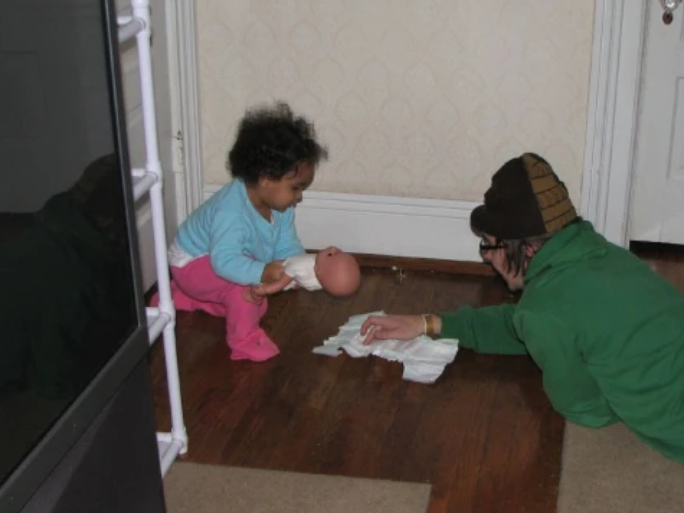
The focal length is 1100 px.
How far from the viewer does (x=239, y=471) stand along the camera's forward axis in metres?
2.39

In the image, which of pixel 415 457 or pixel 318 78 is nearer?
pixel 415 457

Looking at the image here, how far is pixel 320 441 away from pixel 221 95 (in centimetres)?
139

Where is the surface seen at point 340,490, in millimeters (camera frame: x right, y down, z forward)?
(-3, 495, 2317)

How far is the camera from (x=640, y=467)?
2384mm

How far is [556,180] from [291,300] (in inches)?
42.1

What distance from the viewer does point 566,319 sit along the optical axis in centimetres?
227

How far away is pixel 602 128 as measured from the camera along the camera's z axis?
128 inches

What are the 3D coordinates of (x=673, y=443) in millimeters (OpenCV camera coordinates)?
(667, 376, 2171)

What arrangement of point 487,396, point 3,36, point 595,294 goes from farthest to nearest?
point 487,396 > point 595,294 > point 3,36

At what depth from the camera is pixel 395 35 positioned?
330cm

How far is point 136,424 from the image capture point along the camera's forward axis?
5.35 ft

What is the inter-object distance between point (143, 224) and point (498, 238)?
121cm

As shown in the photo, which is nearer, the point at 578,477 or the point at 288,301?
the point at 578,477

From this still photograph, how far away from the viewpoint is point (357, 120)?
3.43 meters

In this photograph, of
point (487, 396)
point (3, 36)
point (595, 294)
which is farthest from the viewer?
point (487, 396)

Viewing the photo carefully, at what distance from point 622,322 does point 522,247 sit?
0.29 meters

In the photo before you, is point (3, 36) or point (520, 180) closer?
point (3, 36)

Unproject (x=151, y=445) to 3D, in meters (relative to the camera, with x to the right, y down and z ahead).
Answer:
(-0.29, 0.29, 1.70)

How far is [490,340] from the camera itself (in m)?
2.81

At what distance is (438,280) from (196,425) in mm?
1087

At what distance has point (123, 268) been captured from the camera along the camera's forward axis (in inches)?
62.2

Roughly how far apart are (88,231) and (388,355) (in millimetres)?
1493
